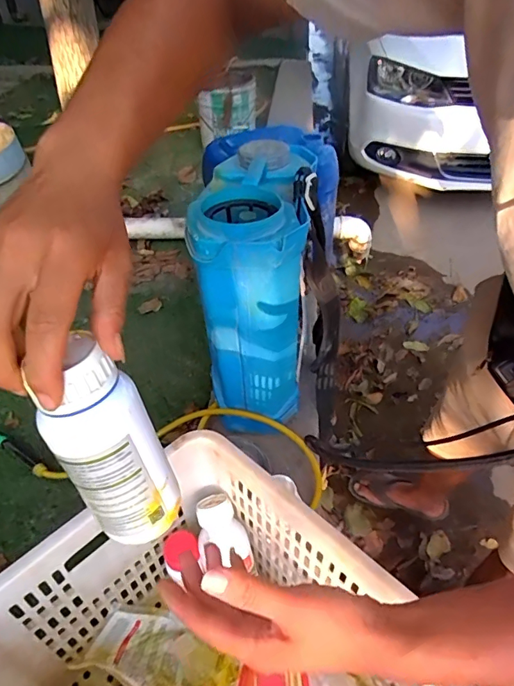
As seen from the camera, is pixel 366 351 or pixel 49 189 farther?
pixel 366 351

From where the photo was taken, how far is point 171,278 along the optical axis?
5.340 ft

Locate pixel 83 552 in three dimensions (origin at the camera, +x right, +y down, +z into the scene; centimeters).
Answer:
(-20.3, 24.5, 53.1)

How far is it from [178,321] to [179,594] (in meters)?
1.02

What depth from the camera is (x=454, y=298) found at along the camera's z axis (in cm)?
199.9

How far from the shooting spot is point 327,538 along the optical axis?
1.648 ft

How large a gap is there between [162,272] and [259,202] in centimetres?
97.6

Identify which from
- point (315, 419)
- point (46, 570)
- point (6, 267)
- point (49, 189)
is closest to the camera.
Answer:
point (6, 267)

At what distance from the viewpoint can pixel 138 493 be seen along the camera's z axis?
29.9cm

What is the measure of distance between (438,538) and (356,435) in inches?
14.70

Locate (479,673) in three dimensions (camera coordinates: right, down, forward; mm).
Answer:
(135, 200, 274)

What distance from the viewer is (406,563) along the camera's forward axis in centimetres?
114.7

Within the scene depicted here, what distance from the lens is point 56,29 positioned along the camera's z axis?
2.22 meters

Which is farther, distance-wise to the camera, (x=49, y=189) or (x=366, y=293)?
(x=366, y=293)

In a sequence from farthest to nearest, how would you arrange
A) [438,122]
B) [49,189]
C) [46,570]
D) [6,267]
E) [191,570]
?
[438,122]
[46,570]
[191,570]
[49,189]
[6,267]

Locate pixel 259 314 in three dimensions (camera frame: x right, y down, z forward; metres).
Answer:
(0.004, -0.046, 0.728)

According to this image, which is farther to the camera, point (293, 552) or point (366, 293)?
point (366, 293)

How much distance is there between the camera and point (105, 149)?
0.959 feet

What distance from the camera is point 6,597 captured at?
466mm

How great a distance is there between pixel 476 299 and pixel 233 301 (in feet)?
1.17

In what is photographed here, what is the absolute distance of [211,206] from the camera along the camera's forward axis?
0.71 metres

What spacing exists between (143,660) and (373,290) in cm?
172.2

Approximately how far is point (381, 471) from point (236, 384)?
2.275 feet
